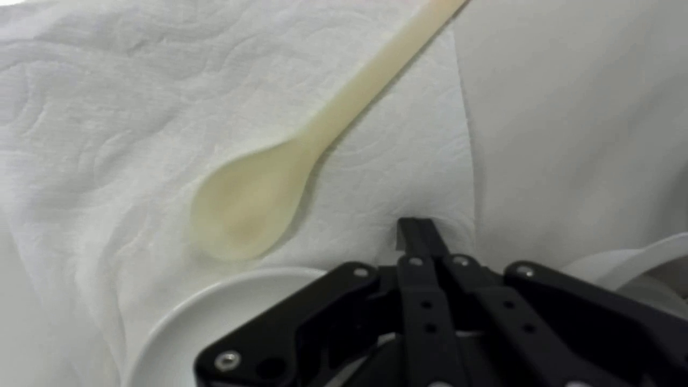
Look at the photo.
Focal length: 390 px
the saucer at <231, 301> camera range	0.162 m
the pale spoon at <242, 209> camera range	0.157 m
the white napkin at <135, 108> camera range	0.144 m
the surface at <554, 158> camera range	0.175 m
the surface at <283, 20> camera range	0.147 m
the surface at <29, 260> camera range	0.149 m
